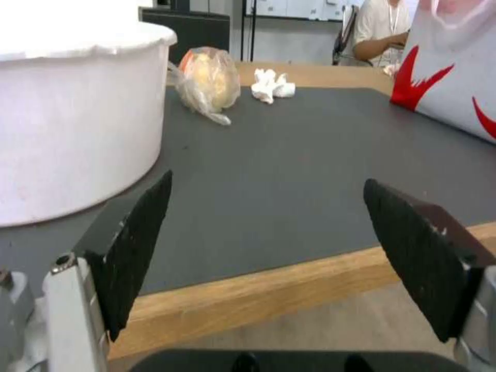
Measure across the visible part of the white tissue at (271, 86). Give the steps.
Physical span ~ 7.5 cm
Opposite edges: (255, 83), (294, 92)
Apparent span = sqrt((294 - 255)**2 + (92 - 83)**2) = 40 px
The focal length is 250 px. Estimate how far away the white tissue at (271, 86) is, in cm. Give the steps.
Distance = focal length * physical span / apparent span = 250 * 7.5 / 40 = 46.9 cm
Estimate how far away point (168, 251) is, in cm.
17.1
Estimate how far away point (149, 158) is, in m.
0.227
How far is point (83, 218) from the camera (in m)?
0.184
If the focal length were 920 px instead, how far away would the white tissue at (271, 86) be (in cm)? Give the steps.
Distance = focal length * physical span / apparent span = 920 * 7.5 / 40 = 172.5 cm
